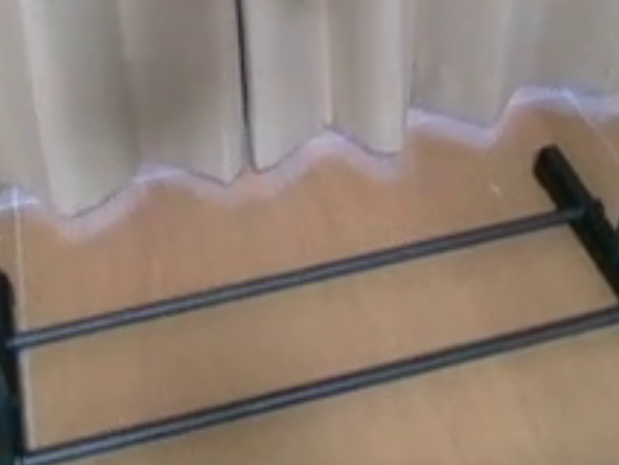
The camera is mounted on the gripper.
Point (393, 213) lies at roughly 4.4 ft from the camera.
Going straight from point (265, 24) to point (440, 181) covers 1.2 ft.
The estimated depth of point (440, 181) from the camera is 4.5 ft.
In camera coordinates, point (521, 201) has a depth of 4.4 ft.
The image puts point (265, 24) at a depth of 3.9 ft.
